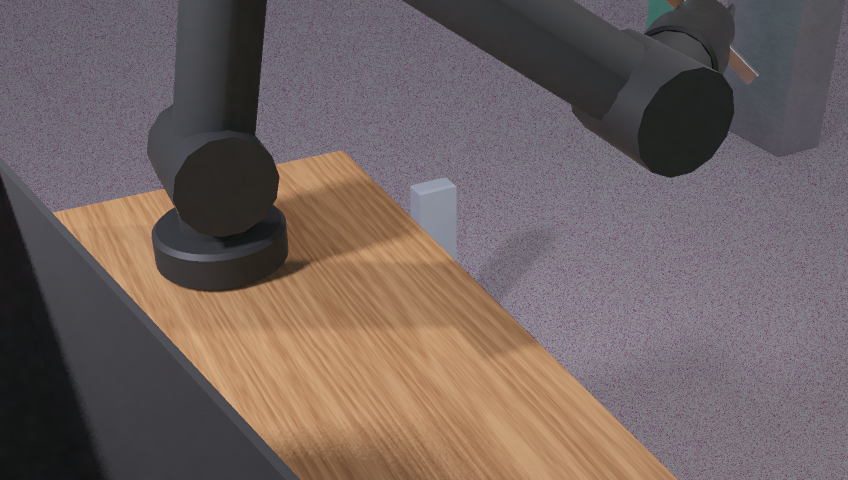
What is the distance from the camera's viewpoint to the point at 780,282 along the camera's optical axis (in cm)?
217.4

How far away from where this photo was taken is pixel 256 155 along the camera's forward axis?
850 millimetres

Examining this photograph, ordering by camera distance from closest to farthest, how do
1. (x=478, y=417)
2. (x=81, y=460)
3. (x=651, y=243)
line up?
(x=81, y=460) < (x=478, y=417) < (x=651, y=243)

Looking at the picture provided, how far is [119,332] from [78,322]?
72 mm

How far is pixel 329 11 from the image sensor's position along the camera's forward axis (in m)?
3.73

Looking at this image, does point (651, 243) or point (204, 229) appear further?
point (651, 243)

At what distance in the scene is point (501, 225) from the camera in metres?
2.39

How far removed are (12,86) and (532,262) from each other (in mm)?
1774

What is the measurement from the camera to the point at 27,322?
649mm

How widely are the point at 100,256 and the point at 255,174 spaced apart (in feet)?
0.60

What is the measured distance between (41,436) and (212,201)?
24.0 cm

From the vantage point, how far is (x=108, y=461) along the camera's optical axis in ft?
1.98

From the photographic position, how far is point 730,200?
2.48m

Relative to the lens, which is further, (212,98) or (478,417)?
(212,98)

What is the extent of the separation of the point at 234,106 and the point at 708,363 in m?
1.33

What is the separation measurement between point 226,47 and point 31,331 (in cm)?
27.3

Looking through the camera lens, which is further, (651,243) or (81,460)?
(651,243)

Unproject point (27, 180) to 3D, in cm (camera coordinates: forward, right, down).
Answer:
(262.1, -97.0, -14.6)

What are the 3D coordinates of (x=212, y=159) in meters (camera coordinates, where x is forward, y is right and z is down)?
(0.836, -0.165, -0.063)

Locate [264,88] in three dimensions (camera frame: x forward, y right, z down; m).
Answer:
(3.120, -0.464, -0.441)

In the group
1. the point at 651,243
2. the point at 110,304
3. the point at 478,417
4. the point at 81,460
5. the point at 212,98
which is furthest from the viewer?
the point at 651,243

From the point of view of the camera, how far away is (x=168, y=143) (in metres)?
0.86

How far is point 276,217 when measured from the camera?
92.4 cm
